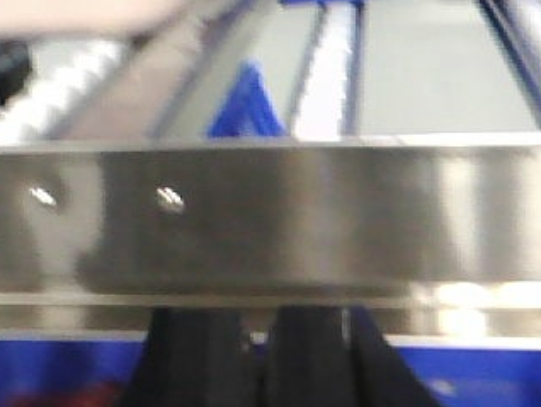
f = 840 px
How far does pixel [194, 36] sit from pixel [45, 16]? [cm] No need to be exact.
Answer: 12cm
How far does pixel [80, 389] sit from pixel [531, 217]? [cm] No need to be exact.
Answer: 79cm
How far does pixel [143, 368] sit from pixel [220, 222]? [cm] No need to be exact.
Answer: 26cm
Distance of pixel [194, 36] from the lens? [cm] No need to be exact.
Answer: 56cm
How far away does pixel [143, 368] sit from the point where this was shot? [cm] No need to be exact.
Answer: 10cm
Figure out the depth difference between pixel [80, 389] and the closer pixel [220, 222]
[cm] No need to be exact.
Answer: 66cm
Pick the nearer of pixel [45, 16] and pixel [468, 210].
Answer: pixel [468, 210]
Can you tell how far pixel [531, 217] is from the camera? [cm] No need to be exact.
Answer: 34cm
